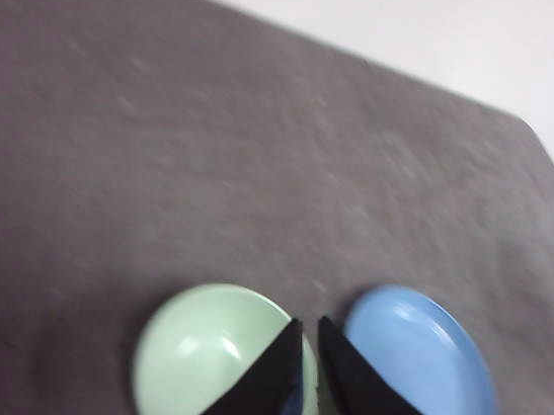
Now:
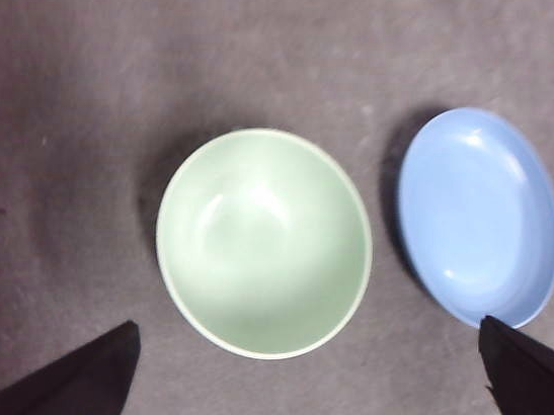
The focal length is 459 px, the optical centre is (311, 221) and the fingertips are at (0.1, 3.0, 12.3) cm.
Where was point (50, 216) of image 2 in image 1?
[48, 351]
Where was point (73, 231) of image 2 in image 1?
[64, 366]
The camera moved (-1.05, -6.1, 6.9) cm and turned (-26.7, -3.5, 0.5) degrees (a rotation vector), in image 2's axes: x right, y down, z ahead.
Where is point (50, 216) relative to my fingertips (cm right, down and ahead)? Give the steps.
In image 1: (48, 351)
Lens distortion: small
Without the rotation = (48, 351) rotated by (26.7, 3.5, -0.5) degrees = (89, 134)
Parallax in y = 134 - 216 = -82 px
Pixels from centre = 134 - 221 = -87 px
Depth = (focal length * move down - pixels from centre * move ahead) / parallax = (459 * (-6.1) - (-87) * 6.9) / (-82) = (-2799.9 - (-600.3)) / (-82) = -2199.6 / (-82) = 26.8 cm
Right of the camera = (x - centre x) * depth / focal length = (50 - 311) * 26.8 / 459 = -15.2 cm
Down from the camera = (y - centre y) * depth / focal length = (216 - 221) * 26.8 / 459 = -0.3 cm
Offset = (right, down, depth) - fingertips = (-15.2, -0.3, 26.8) - (0.1, 3.0, 12.3) = (-15.3, -3.3, 14.5) cm
Between the fingers? no
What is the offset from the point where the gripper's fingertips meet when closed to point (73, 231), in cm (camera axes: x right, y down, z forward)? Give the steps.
In image 1: (64, 366)
Lens distortion: small
Without the rotation = (64, 366) rotated by (26.7, 3.5, -0.5) degrees = (107, 148)
Parallax in y = 148 - 231 = -83 px
Pixels from centre = 148 - 221 = -73 px
Depth = (focal length * move down - pixels from centre * move ahead) / parallax = (459 * (-6.1) - (-73) * 6.9) / (-83) = (-2799.9 - (-503.7)) / (-83) = -2296.2 / (-83) = 27.7 cm
Right of the camera = (x - centre x) * depth / focal length = (73 - 311) * 27.7 / 459 = -14.4 cm
Down from the camera = (y - centre y) * depth / focal length = (231 - 221) * 27.7 / 459 = 0.6 cm
Offset = (right, down, depth) - fingertips = (-14.4, 0.6, 27.7) - (0.1, 3.0, 12.3) = (-14.5, -2.4, 15.4) cm
Between the fingers? no
